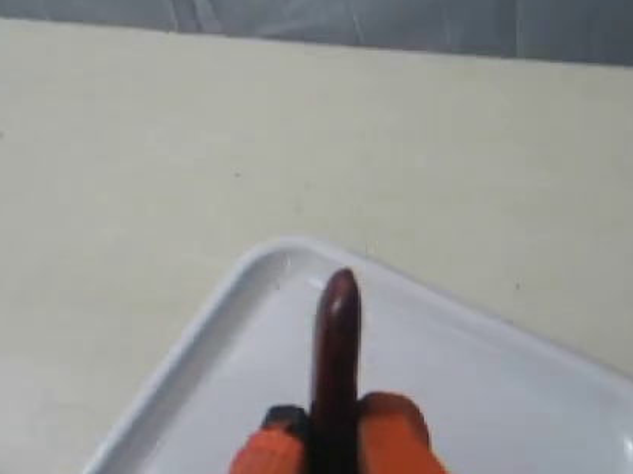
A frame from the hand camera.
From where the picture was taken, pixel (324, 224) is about 0.342 m away.
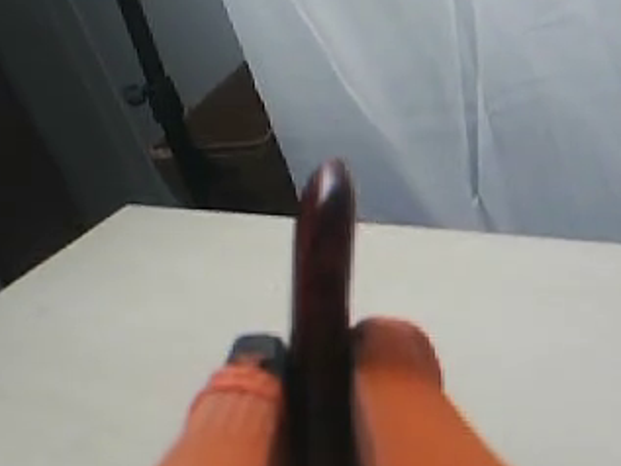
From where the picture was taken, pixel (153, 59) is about 0.838 m away.
